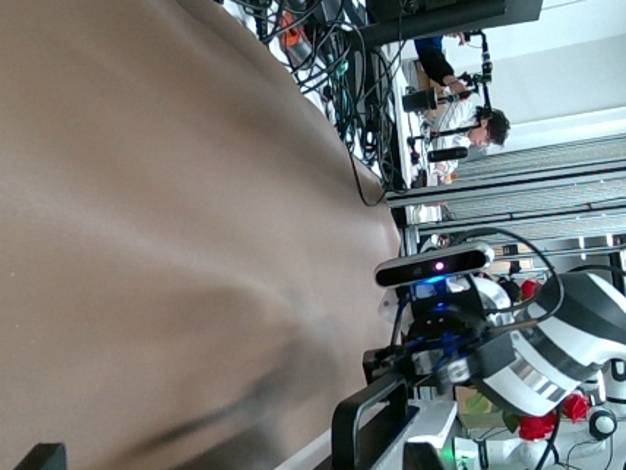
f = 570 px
Q1. Which one is closer to the lens, the spot at pixel (18, 218) or the spot at pixel (340, 256), in this image?
A1. spot at pixel (18, 218)

Q2. Depth estimate for the spot at pixel (127, 41), please. Use cm.
A2. 42.4

Q3. Between the spot at pixel (465, 183) and the spot at pixel (126, 233), how far is it? Use cm.
A3. 129.1

Q4. Which is more close to camera, the spot at pixel (397, 204) or the spot at pixel (161, 144)?
A4. spot at pixel (161, 144)

Q5. How far away from the viewer does the spot at pixel (465, 183) sit? Use cm.
A5. 156.6

Q6. Would the spot at pixel (126, 233) be more than 93 centimetres from the camera in this shot?
A6. no

Q7. how far is it the spot at pixel (397, 204) to the spot at pixel (127, 41)
Use cm.
A7. 122.2

